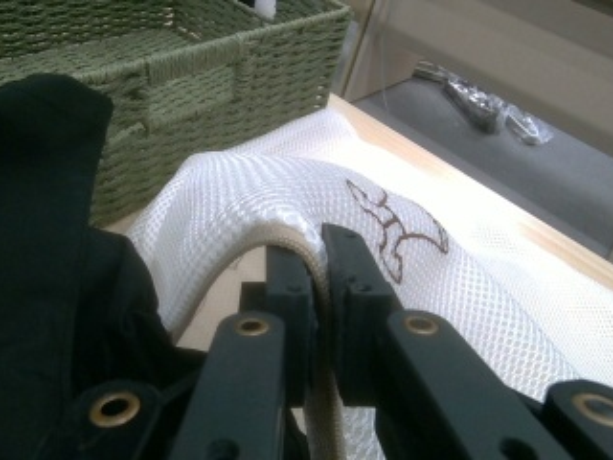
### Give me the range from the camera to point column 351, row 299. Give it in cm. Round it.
About 8 cm from the camera.

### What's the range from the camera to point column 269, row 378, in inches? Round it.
Close to 2 in.

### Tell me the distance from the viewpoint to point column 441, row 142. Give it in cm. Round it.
153 cm.

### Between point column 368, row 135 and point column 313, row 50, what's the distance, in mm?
Roughly 114 mm.

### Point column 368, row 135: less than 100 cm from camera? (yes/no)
yes

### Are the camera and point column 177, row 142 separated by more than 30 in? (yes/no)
no

